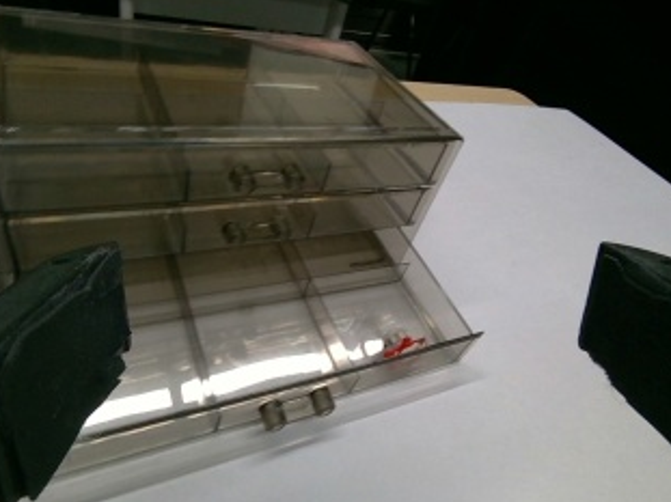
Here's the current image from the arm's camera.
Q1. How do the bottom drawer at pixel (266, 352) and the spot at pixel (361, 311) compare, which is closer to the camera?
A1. The bottom drawer at pixel (266, 352).

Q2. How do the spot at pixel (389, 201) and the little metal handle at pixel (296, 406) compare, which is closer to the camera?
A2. The little metal handle at pixel (296, 406).

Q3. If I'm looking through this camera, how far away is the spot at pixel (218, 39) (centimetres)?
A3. 29.0 cm.

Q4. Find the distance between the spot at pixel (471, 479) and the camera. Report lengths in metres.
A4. 0.233 m.

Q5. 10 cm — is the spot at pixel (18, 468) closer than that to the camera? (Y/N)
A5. Y.

